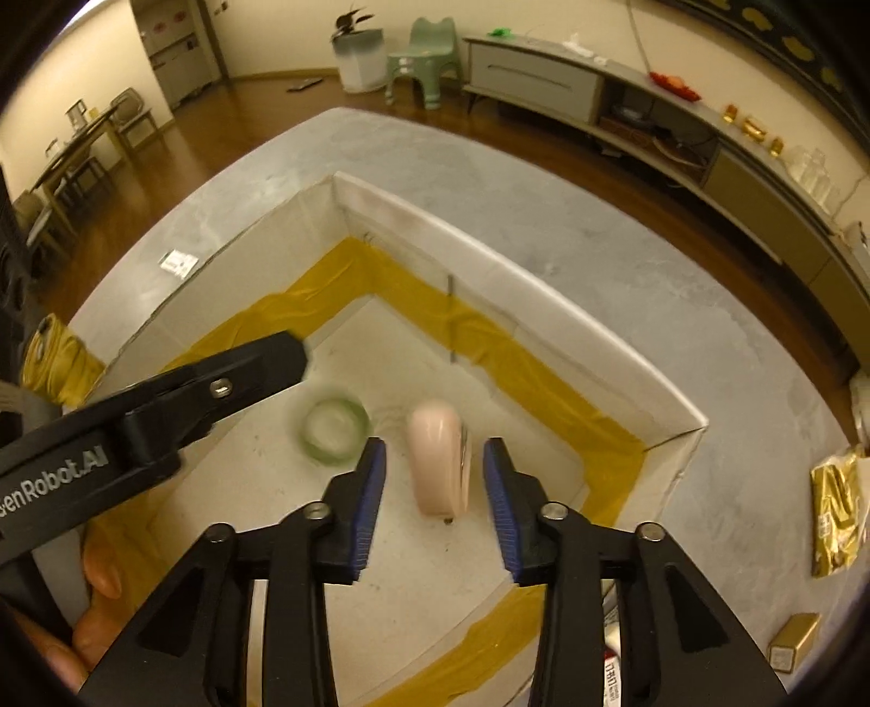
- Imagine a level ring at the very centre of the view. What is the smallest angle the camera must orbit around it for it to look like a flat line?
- 62 degrees.
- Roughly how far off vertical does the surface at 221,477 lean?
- 89 degrees.
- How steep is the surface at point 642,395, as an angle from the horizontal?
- 86 degrees.
